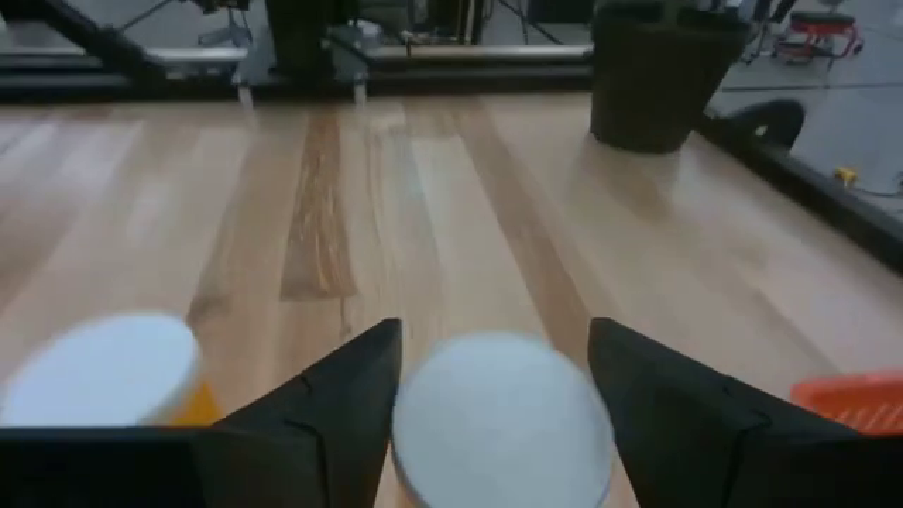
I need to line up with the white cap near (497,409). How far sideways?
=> 0.002 m to the left
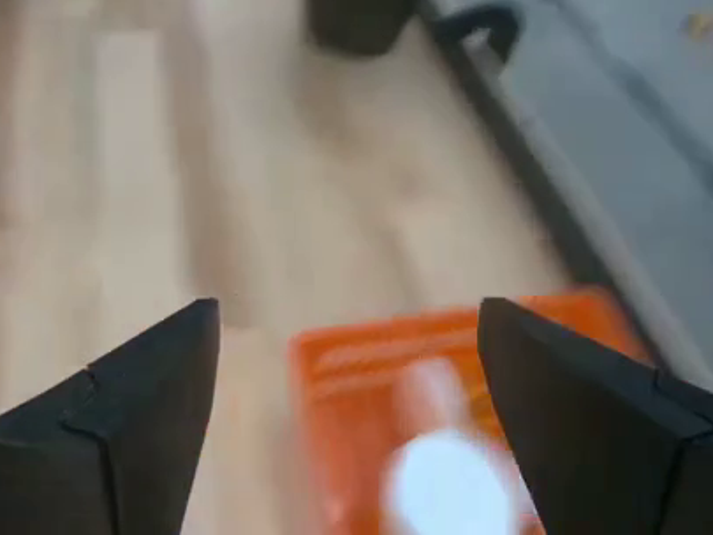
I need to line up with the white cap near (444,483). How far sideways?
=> 0.041 m to the right
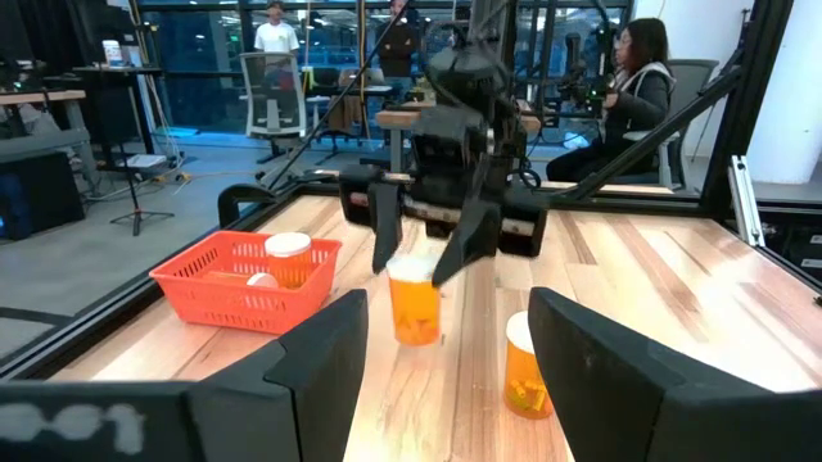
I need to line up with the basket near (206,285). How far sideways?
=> 0.196 m to the left
